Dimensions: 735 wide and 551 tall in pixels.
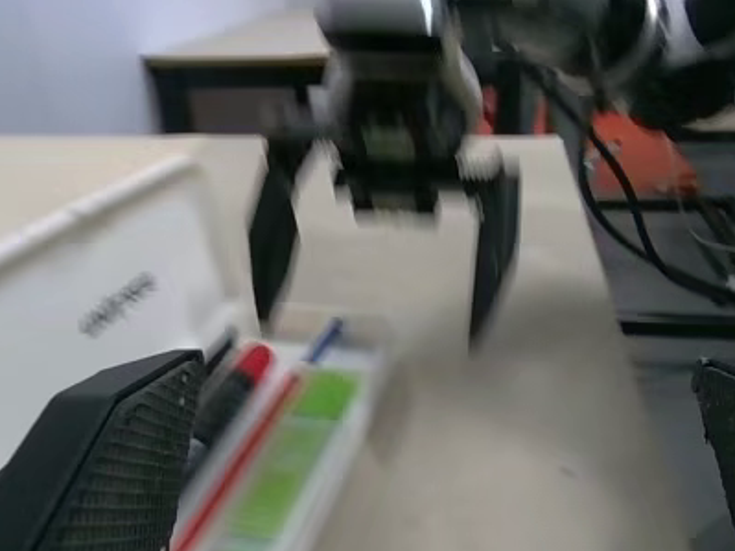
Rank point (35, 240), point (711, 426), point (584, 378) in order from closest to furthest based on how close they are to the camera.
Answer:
point (711, 426), point (35, 240), point (584, 378)

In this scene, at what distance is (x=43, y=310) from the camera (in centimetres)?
23.9

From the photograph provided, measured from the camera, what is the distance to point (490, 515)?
9.92 inches

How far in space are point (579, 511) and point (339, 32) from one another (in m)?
0.189

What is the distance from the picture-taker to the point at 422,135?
28.3cm

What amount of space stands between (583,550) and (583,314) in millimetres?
178

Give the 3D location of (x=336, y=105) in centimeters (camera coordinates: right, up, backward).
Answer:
(-1.2, 6.5, -28.7)

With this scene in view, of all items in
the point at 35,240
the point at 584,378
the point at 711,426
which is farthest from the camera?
the point at 584,378

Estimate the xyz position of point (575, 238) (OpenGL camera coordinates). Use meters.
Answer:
(0.142, 0.025, -0.492)

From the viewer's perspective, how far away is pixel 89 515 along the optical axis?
0.067m

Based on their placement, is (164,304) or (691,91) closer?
(164,304)

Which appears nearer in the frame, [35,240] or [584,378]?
[35,240]

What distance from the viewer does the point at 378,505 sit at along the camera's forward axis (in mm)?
257

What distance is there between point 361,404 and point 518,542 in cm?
9.7

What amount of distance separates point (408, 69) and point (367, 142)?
3.3 cm

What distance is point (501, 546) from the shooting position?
238mm

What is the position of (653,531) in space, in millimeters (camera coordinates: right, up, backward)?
(99, -89, -240)

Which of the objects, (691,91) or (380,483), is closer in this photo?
(380,483)

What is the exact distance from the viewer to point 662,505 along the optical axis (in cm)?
25.3

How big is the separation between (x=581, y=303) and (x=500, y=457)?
0.150 m

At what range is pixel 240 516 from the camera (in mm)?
250

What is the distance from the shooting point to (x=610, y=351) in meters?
0.354

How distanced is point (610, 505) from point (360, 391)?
0.118 meters
